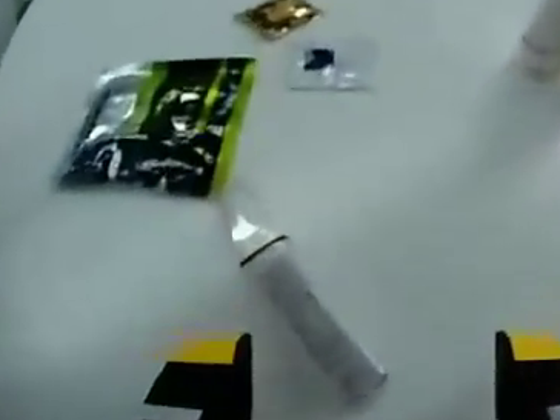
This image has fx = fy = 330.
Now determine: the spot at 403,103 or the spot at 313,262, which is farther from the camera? the spot at 403,103
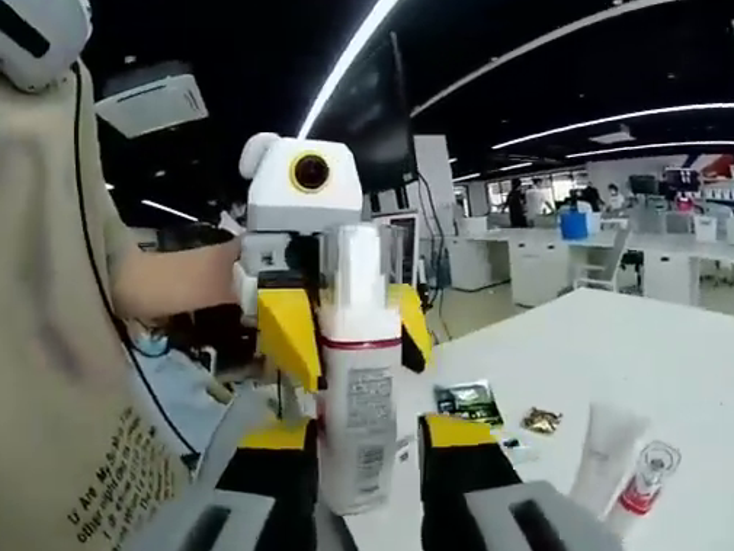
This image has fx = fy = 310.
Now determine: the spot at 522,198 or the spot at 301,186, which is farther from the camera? the spot at 522,198
